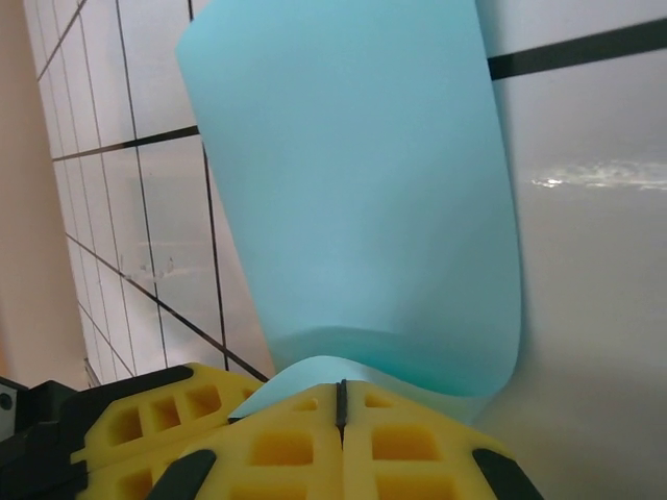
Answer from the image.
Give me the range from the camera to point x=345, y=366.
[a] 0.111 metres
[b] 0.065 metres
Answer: a
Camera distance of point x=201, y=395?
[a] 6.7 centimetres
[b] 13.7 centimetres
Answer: b
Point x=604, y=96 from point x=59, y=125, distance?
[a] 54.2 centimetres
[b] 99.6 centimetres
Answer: a
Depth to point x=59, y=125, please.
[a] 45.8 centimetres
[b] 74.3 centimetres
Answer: a
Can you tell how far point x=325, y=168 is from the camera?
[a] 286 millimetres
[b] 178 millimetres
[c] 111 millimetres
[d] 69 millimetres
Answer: c
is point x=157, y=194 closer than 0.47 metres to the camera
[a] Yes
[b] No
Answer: a
